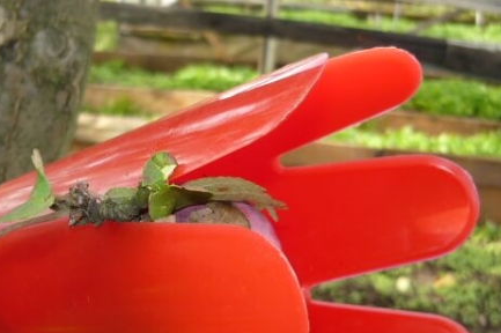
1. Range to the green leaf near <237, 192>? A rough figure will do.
About 35 centimetres
